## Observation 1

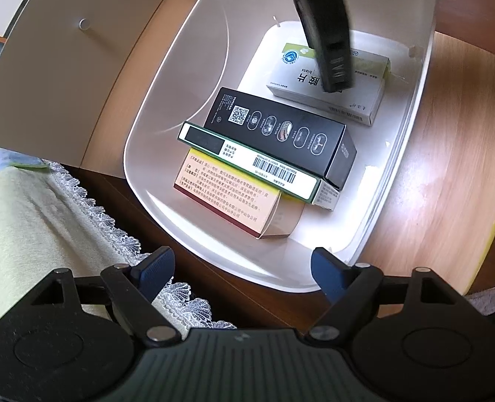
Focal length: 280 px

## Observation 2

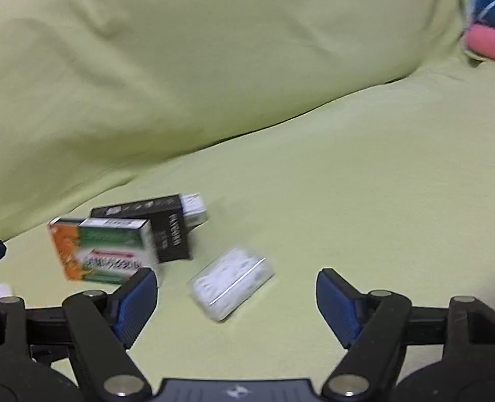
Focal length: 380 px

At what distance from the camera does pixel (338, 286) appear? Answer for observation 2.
110 mm
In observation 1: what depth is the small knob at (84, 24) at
272 mm
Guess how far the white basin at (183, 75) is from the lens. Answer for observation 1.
265 mm
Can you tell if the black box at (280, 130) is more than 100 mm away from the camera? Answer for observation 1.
Yes
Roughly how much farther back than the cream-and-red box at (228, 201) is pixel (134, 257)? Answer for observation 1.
240 mm
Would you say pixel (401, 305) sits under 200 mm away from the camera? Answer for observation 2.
Yes
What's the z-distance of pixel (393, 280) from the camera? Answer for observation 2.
358 mm
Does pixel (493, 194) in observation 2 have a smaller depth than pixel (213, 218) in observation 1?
No
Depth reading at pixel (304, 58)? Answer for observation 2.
767 mm
